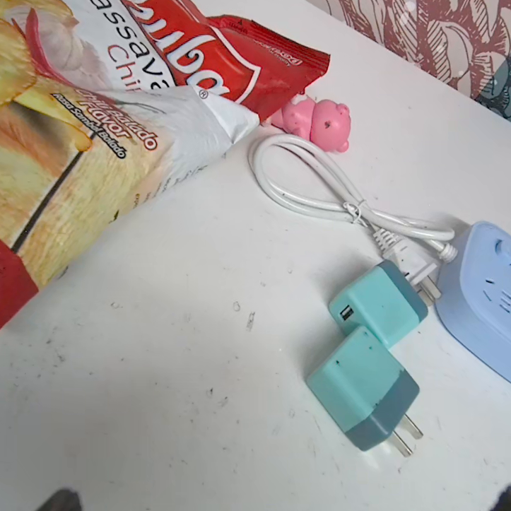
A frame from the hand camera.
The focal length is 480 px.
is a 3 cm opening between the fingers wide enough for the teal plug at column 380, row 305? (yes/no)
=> No.
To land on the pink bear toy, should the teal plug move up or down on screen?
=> up
